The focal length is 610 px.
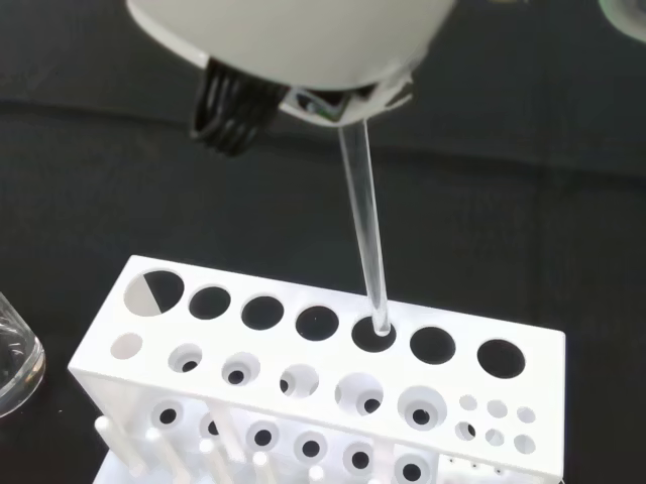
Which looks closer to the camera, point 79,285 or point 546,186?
point 79,285

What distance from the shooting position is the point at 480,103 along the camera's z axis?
54.7 centimetres

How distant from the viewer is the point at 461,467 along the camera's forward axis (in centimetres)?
33.3

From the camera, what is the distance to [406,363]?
0.293 meters

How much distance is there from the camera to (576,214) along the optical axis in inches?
18.07

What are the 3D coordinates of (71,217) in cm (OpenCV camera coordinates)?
(-19.9, -2.0, 48.6)

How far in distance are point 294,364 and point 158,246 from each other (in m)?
0.206

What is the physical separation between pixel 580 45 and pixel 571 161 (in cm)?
16.5

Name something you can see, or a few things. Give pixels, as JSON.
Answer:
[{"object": "beaker", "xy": [15, 358]}]

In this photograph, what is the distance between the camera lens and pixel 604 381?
375 mm

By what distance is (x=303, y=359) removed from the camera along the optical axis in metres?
0.297

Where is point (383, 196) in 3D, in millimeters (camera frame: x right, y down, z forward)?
(45, -37, 482)

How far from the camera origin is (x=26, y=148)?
0.540 metres

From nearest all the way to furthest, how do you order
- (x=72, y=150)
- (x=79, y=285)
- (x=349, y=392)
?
1. (x=349, y=392)
2. (x=79, y=285)
3. (x=72, y=150)

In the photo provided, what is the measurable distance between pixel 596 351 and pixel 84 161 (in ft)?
1.380

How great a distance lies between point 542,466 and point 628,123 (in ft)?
1.186

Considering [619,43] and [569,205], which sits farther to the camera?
[619,43]

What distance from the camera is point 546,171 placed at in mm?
488
